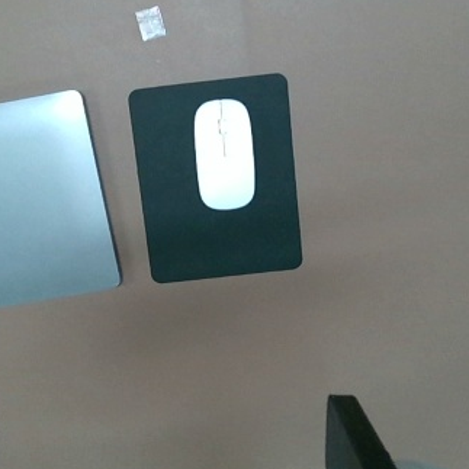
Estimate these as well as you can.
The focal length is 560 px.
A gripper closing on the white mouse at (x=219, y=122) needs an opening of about 5.7 cm.
